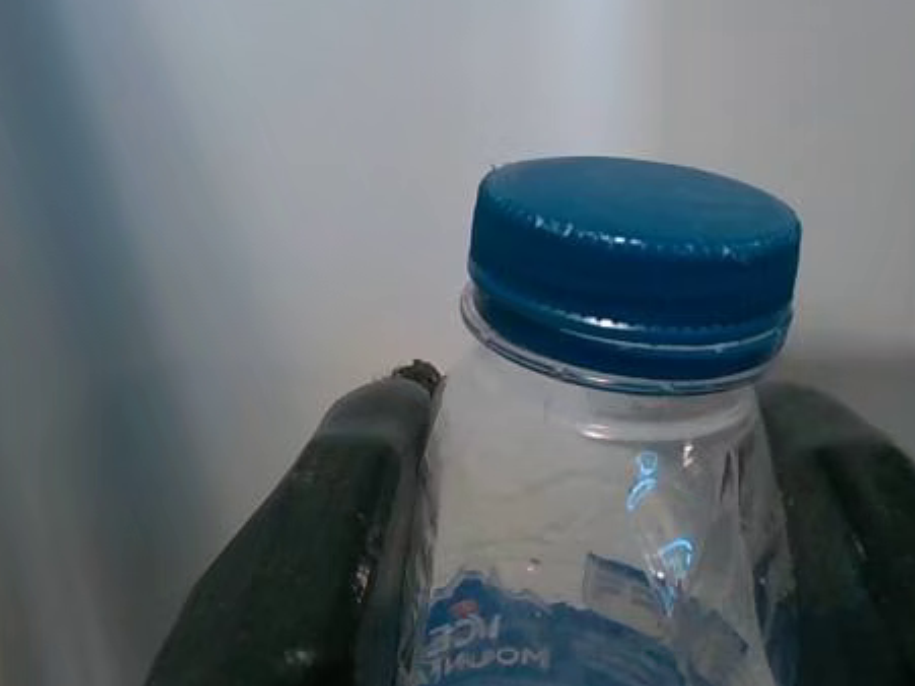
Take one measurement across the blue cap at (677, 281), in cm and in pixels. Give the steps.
True size ≈ 3.0 cm
Endpoints: (469, 255), (793, 296)
Apparent size = √((793 − 469)² + (296 − 255)²) = 327 px
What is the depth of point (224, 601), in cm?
6.2
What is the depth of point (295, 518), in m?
0.068
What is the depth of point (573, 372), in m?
0.072
